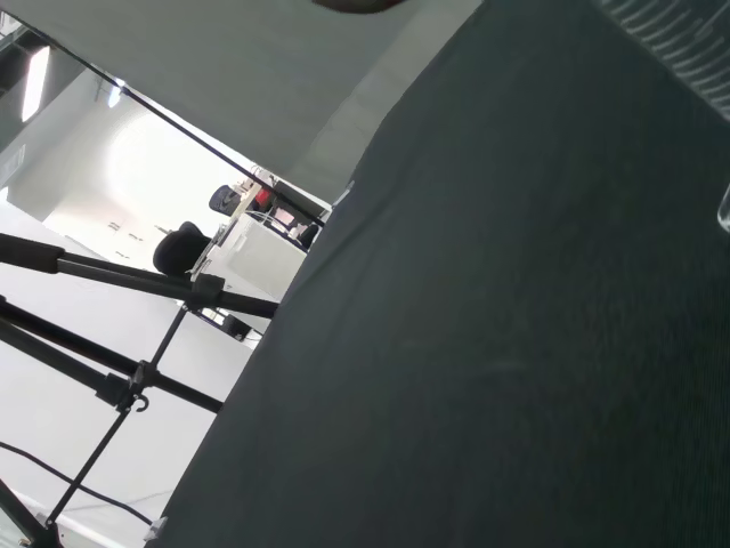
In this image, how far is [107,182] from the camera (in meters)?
7.690

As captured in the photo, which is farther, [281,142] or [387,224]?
[281,142]

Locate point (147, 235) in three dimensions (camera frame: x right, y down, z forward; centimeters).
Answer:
(-243.2, -43.6, 772.9)

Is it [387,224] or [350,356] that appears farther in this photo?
[387,224]

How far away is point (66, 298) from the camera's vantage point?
7.494 ft

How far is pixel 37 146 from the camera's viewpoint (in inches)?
297.25

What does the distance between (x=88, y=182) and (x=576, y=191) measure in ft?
26.504

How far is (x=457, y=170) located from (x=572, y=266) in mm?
210

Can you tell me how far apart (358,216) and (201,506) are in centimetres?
28.8

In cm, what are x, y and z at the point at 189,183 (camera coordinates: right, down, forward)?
(-199.1, -103.0, 781.4)

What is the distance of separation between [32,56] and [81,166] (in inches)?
55.70

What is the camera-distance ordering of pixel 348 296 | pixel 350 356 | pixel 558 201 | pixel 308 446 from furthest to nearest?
1. pixel 348 296
2. pixel 350 356
3. pixel 308 446
4. pixel 558 201

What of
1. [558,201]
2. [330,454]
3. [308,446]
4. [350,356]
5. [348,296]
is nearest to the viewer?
[558,201]

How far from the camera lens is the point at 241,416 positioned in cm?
56.5

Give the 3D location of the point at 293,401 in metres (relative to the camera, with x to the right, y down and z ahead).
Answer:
(-0.047, 0.081, 0.445)

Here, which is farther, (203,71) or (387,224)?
(203,71)

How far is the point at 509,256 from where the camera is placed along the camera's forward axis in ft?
0.917

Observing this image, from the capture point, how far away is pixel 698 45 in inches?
5.29

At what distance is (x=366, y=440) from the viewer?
296 mm

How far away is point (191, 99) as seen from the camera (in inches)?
85.45

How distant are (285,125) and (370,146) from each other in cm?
136.5

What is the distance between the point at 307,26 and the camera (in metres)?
1.916

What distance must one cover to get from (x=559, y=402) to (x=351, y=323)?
0.252 metres
